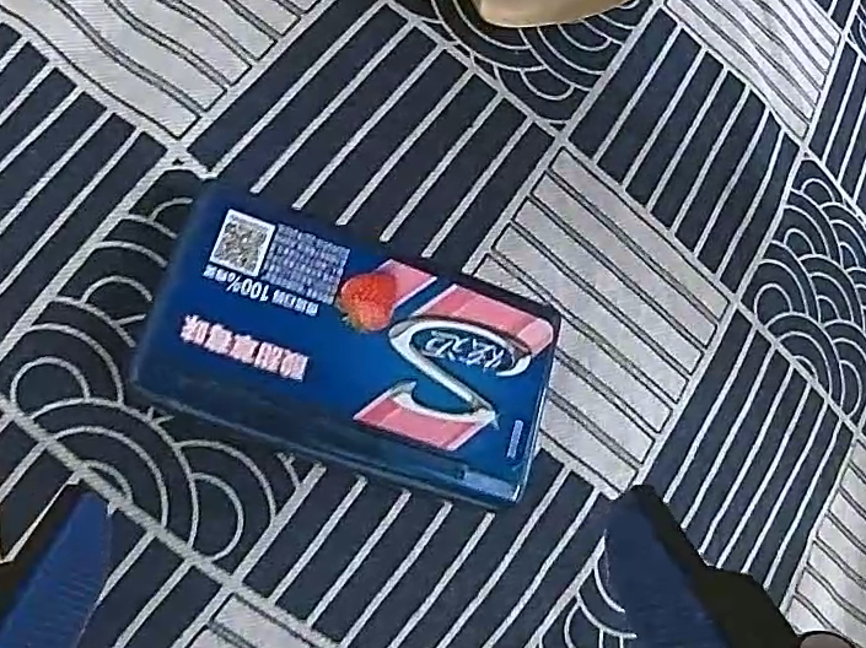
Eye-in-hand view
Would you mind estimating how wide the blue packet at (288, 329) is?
4.8 centimetres
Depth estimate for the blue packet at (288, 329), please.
15.8 centimetres
